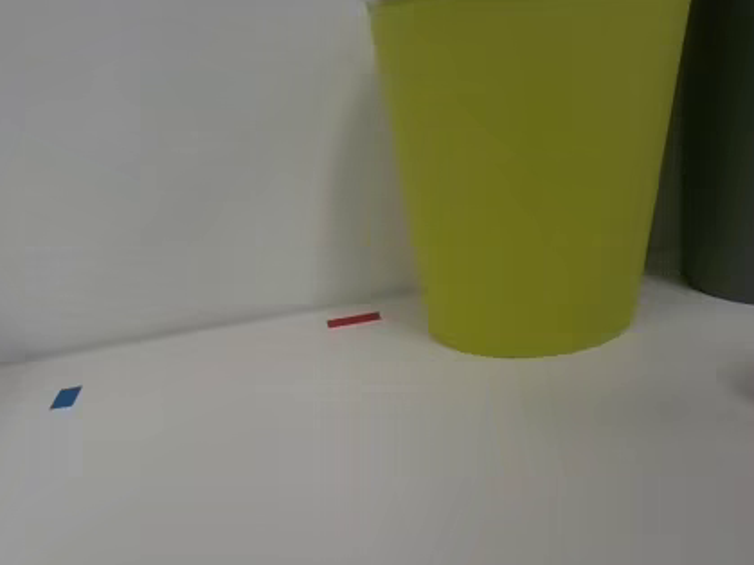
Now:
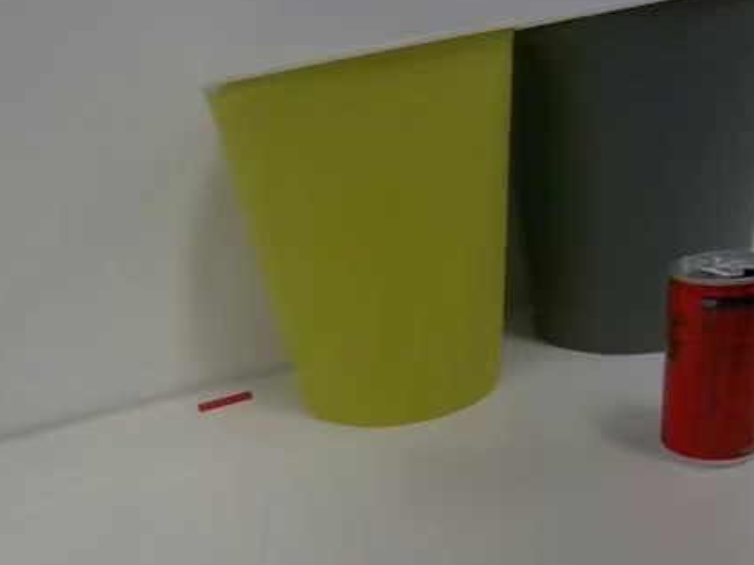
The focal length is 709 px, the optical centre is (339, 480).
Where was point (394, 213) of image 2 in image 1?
[544, 139]
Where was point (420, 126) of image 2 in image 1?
[582, 48]
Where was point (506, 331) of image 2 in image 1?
[647, 272]
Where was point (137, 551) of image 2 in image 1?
[260, 451]
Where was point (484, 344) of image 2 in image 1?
[621, 283]
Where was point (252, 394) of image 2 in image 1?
[380, 315]
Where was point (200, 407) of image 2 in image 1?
[329, 323]
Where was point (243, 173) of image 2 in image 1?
[395, 91]
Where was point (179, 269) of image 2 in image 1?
[322, 184]
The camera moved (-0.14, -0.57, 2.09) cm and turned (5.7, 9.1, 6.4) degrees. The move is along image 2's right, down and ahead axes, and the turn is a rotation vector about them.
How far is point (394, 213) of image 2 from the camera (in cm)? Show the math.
Match in image 1: (544, 139)
Lens distortion: small
Without the rotation = (544, 139) rotated by (-5.7, -9.1, -6.4) degrees = (388, 217)
Parallax in x = 388 − 394 = -6 px, too small to triangulate
Depth by eye ≈ 41.7 cm
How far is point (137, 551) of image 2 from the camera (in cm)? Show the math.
Match in image 1: (260, 451)
Lens distortion: small
Without the rotation = (260, 451) rotated by (-5.7, -9.1, -6.4) degrees = (144, 538)
Parallax in y = 538 − 551 = -13 px
Pixels from centre = 538 − 480 = 58 px
Depth = (focal length × move down − pixels from centre × move ahead) ÷ parallax = (709 × (-0.57) − 58 × 2.09) ÷ (-13) = (-404.13 − 121.22) ÷ (-13) = -525.35 ÷ (-13) = 40.4 cm
